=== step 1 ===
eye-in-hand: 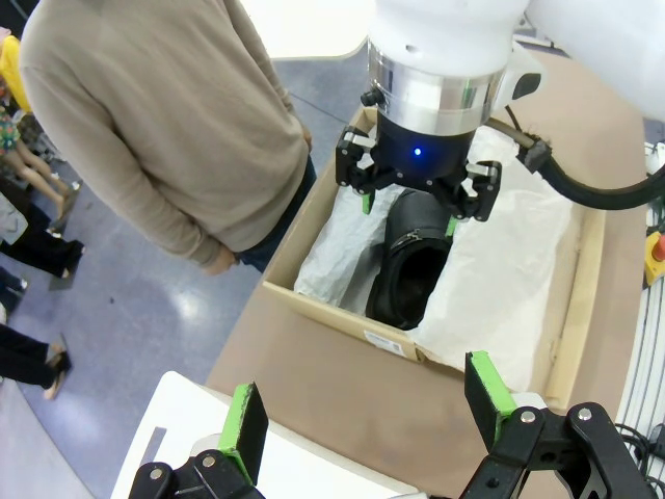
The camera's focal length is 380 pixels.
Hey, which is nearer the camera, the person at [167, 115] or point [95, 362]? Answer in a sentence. In the depth comparison of the person at [167, 115] and point [95, 362], the closer one is the person at [167, 115].
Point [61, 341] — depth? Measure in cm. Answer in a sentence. Measured from the camera, point [61, 341] is 212.3 centimetres away.
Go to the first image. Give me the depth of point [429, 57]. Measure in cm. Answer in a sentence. Along the camera's viewing axis, point [429, 57] is 17.3 centimetres out.
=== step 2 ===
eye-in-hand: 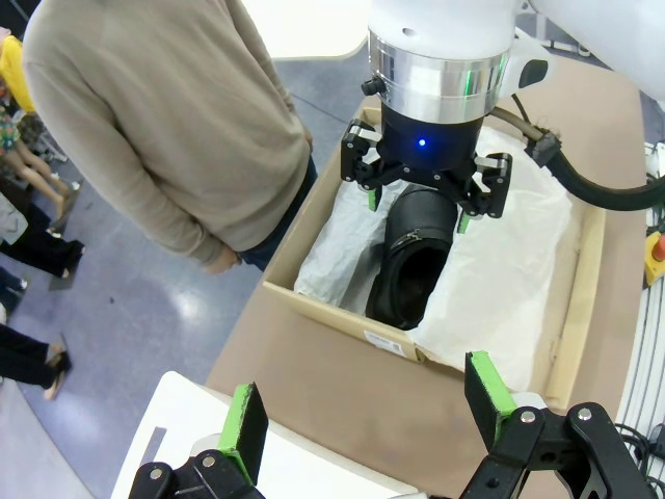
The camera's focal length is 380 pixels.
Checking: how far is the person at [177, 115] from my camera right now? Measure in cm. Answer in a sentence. The camera sees the person at [177, 115] at a depth of 52.4 centimetres.
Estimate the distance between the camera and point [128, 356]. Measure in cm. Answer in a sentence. The image puts point [128, 356] at a depth of 187.5 centimetres.
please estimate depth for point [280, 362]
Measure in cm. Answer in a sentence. Along the camera's viewing axis, point [280, 362] is 56.2 centimetres out.
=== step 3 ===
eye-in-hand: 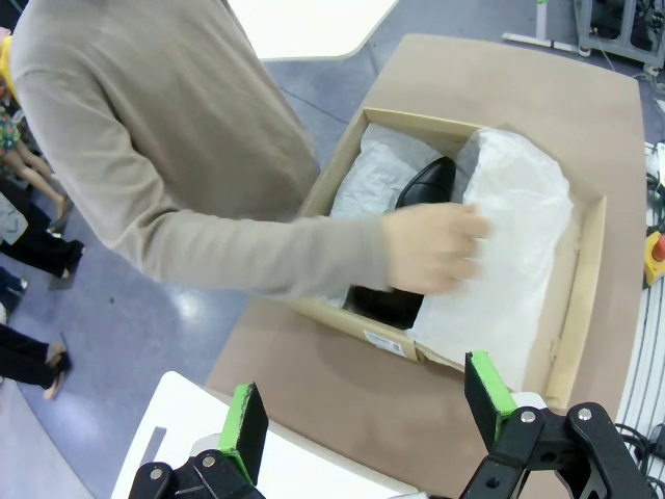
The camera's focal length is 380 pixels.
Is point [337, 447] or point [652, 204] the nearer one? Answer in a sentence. In this photo, of point [337, 447] and point [652, 204], the one closer to the camera is point [337, 447].
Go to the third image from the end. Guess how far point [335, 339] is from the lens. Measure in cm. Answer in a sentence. The z-distance from the camera to point [335, 339] is 55.2 centimetres.
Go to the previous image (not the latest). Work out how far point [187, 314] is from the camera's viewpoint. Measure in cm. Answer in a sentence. The image puts point [187, 314] at a depth of 186.3 centimetres.
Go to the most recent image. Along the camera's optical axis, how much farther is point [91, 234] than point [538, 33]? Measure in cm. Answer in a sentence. Measured from the camera, point [91, 234] sits behind point [538, 33] by 66.1 centimetres.
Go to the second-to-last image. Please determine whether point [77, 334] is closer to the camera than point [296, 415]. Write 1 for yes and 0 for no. 0
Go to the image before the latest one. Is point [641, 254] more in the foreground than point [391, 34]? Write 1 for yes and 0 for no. 0
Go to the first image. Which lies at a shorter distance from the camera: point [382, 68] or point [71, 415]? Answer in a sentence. Of point [382, 68] and point [71, 415], the shallower in depth is point [382, 68].
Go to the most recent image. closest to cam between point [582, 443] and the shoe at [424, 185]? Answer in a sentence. Between point [582, 443] and the shoe at [424, 185], the lens is nearest to point [582, 443].
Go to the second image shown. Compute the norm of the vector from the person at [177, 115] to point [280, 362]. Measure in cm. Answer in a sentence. The segment joining the person at [177, 115] and point [280, 362] has a length of 41.3 centimetres.
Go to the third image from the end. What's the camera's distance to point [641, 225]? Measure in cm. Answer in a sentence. Point [641, 225] lies at roughly 47.6 centimetres from the camera.
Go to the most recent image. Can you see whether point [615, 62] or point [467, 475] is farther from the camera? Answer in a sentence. Ranking point [615, 62] and point [467, 475] by depth, the farther comes out as point [615, 62].
